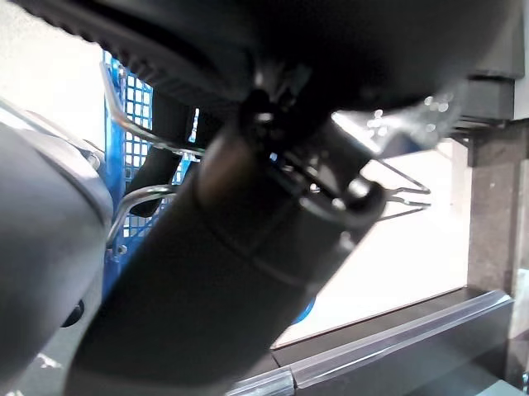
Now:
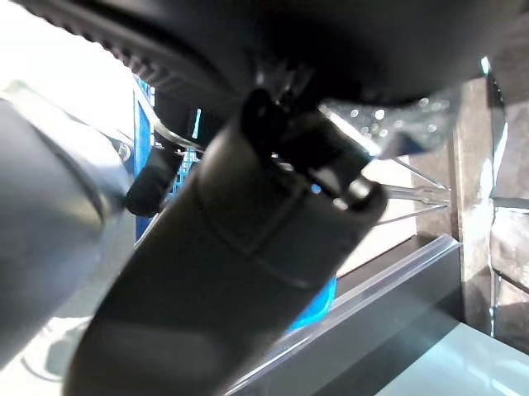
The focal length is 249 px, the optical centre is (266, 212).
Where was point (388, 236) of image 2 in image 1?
[444, 281]
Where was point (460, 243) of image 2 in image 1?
[512, 300]
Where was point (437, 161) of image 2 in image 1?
[500, 222]
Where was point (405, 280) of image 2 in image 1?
[467, 321]
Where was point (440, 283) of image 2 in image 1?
[492, 333]
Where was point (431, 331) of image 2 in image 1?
[477, 379]
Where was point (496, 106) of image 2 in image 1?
out of view
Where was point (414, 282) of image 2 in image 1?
[473, 325]
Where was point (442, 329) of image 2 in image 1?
[485, 380]
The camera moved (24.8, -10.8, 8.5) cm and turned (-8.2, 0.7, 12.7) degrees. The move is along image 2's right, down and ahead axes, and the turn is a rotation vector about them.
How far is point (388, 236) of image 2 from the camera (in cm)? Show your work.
Same point in image 1: (444, 281)
Lens distortion: small
With the camera's turn undone = (444, 281) rotated by (8.2, -0.7, -12.7) degrees = (443, 205)
Shift in x = 443 − 388 = 55 px
Pixels from centre = 443 − 266 = 177 px
Depth = (focal length × move right − pixels from centre × move ahead) / shift = (249 × 24.8 − 177 × 8.5) / 55 = (6175.2 − 1504.5) / 55 = 4670.7 / 55 = 84.9 cm
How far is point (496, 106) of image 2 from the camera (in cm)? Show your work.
Same point in image 1: out of view, so can't triangulate
Depth by eye ≈ 74.9 cm
